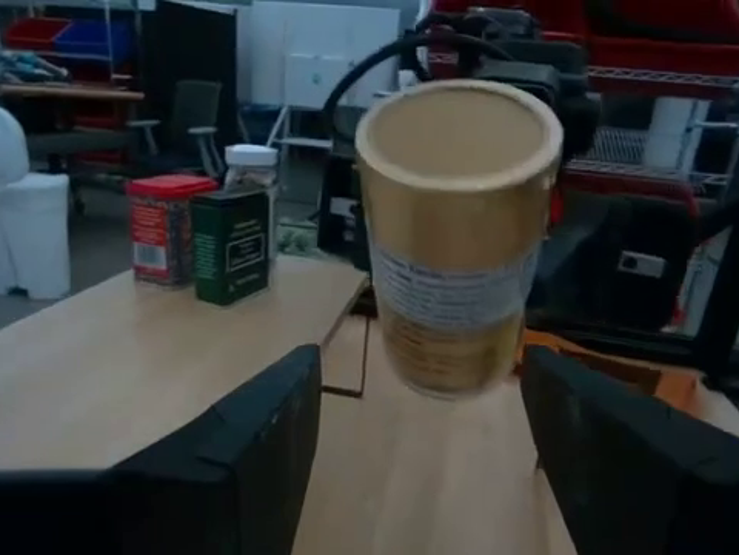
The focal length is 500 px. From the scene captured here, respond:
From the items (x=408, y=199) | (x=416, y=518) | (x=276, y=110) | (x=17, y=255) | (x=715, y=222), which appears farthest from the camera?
(x=276, y=110)

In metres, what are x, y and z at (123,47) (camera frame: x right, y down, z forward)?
(-2.022, -1.898, 4.141)

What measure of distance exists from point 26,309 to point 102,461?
8.963 feet

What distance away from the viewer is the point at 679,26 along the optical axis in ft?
5.717

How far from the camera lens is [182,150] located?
3813 mm

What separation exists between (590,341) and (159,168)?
3646 millimetres

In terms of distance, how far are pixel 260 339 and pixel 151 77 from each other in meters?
4.198

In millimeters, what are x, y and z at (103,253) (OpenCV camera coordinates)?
(-1671, -151, 3166)

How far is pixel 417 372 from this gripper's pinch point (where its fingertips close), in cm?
7.9

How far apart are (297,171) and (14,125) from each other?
9.777 ft

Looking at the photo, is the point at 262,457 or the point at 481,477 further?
the point at 481,477

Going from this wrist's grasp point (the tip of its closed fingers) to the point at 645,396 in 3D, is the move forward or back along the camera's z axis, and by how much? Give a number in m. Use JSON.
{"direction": "back", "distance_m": 0.031}

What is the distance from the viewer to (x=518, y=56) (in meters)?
0.291

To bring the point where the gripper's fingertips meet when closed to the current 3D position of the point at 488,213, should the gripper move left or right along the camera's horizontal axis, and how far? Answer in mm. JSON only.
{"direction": "right", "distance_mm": 22}

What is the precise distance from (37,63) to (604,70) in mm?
3914

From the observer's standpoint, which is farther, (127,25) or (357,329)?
(127,25)

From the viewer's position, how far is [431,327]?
0.561 feet

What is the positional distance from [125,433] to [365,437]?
0.278m

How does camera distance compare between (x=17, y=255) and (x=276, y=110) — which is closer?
(x=17, y=255)

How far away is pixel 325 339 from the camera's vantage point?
13.62 inches

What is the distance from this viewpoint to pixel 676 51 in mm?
1716

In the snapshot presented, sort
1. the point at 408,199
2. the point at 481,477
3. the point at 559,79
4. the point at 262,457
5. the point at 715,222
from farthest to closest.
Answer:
the point at 715,222 → the point at 481,477 → the point at 559,79 → the point at 408,199 → the point at 262,457

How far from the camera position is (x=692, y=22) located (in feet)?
5.678

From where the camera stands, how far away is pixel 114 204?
405.9 centimetres

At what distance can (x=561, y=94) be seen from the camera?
0.241m

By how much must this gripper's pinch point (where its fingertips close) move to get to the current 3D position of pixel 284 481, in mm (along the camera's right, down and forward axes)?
(-26, 12, -32)

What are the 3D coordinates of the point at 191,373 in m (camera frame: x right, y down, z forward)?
(-0.102, 0.055, 0.287)
